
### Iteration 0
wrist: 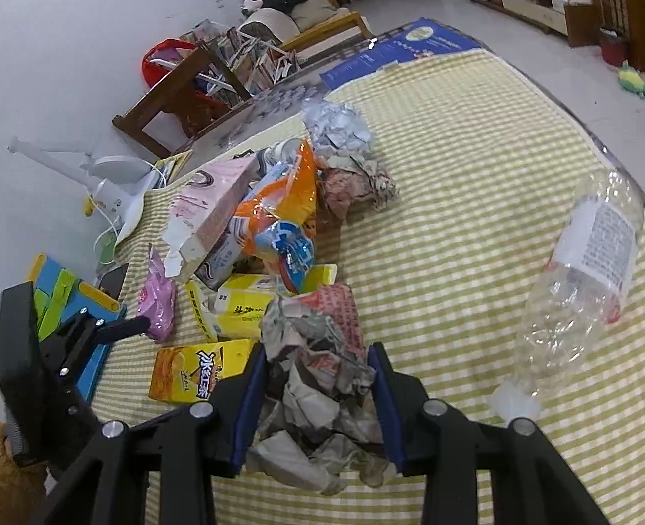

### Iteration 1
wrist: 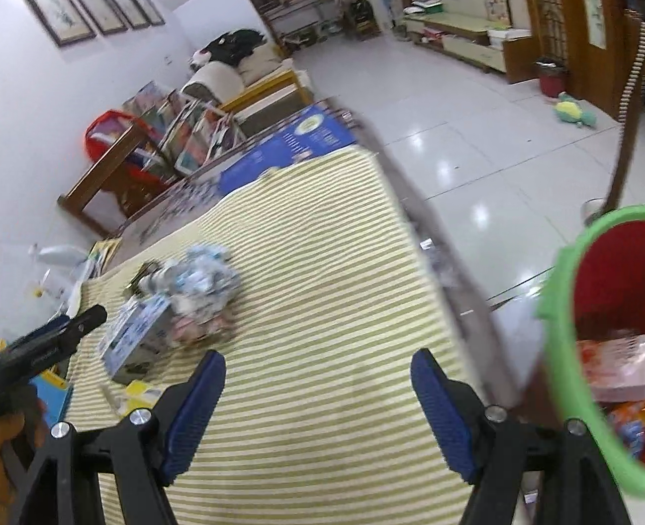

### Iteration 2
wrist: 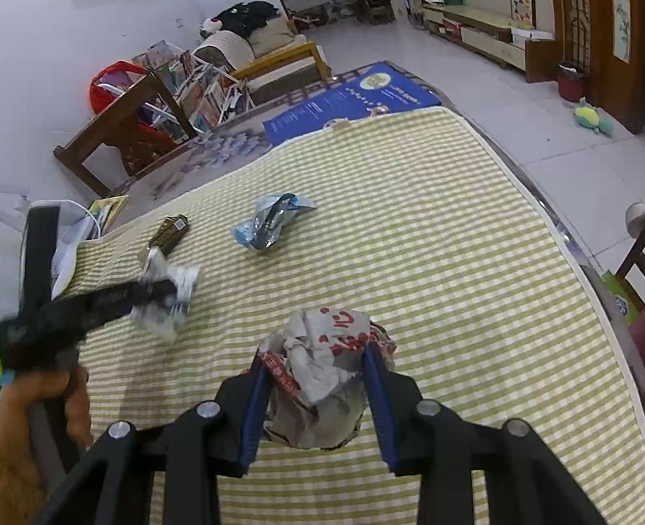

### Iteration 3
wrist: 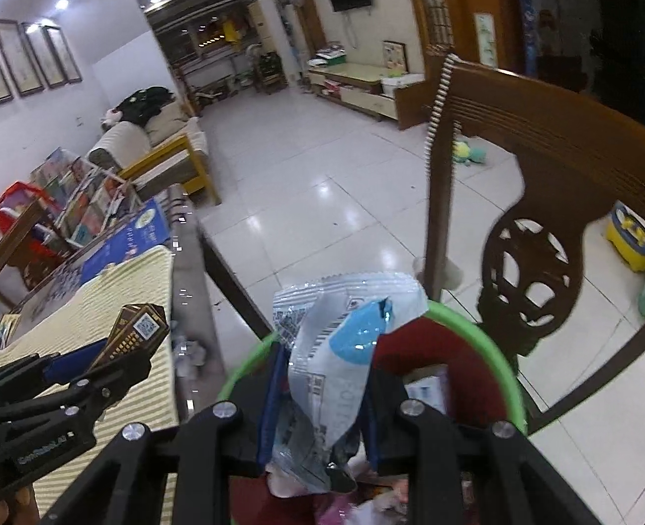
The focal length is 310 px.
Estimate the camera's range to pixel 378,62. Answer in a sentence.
That's 2501 millimeters.

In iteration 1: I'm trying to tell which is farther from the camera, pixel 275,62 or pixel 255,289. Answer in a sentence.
It would be pixel 275,62.

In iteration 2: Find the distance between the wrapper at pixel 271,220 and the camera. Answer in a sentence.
I'd say 301 millimeters.

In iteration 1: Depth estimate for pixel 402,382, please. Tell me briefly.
Maybe 230 millimeters.

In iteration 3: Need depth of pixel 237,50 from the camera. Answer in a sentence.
The depth is 4637 millimeters.

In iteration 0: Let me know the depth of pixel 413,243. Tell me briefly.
243 millimeters, roughly.

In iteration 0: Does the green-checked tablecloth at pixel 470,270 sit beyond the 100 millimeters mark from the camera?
yep

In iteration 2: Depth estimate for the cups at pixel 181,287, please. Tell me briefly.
Roughly 261 millimeters.

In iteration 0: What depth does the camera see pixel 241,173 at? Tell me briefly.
Around 310 millimeters.

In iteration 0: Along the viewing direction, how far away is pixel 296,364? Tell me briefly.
Roughly 106 millimeters.

